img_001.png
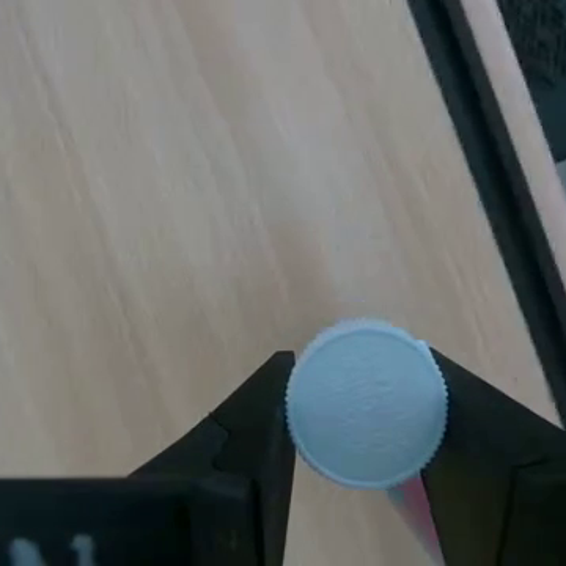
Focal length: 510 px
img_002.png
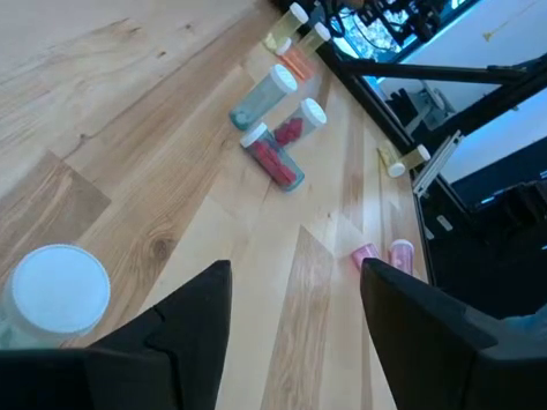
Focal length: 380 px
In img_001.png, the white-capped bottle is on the right.
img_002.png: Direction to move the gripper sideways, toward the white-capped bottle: left.
